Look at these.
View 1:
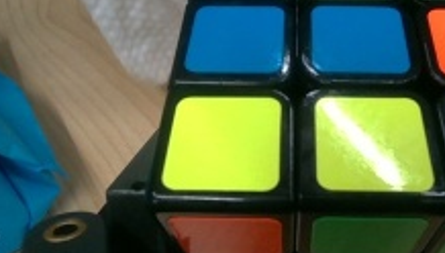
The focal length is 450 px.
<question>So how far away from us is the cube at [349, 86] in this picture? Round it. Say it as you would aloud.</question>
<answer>two inches</answer>
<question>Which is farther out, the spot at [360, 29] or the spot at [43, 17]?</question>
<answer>the spot at [43, 17]</answer>
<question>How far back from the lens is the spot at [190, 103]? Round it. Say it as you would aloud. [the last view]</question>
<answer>two inches</answer>
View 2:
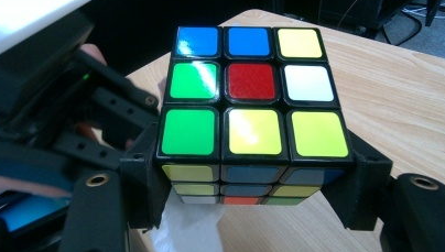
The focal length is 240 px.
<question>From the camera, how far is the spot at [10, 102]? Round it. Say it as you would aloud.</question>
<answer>three inches</answer>
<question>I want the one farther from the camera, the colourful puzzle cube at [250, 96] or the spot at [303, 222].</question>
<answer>the spot at [303, 222]</answer>
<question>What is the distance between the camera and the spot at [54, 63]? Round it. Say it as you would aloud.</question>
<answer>three inches</answer>
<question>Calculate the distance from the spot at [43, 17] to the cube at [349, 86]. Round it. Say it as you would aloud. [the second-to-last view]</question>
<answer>nine inches</answer>
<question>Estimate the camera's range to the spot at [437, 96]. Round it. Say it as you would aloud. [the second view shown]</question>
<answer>ten inches</answer>
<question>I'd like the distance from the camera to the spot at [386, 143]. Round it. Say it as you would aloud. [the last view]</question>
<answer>nine inches</answer>
